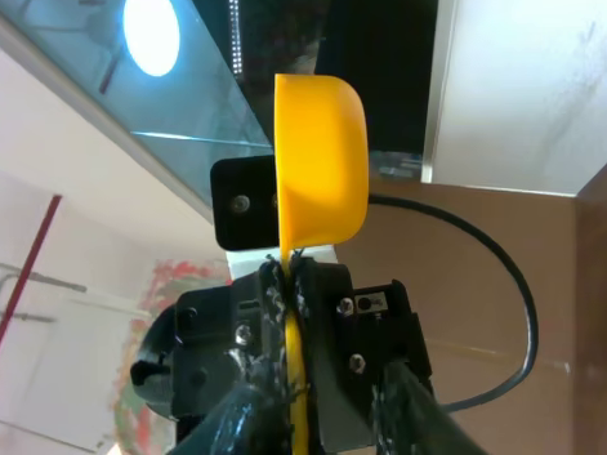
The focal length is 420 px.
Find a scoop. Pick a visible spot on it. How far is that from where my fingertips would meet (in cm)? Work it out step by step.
Where the fingertips would meet: pixel (331, 376), depth ≈ 9.5 cm
Scoop: pixel (321, 151), depth ≈ 12.4 cm
Forward = object depth - fingertip depth = 12.4 - 9.5 = 2.9 cm
Right of the fingertips ≈ -0.3 cm
Down from the fingertips ≈ -5.6 cm
Total distance = sqrt(forward^2 + right^2 + down^2) = sqrt(2.9^2 + (-0.3)^2 + (-5.6)^2) = 6.3 cm
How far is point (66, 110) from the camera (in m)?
1.168
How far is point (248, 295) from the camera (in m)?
0.151
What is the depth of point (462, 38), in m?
0.656
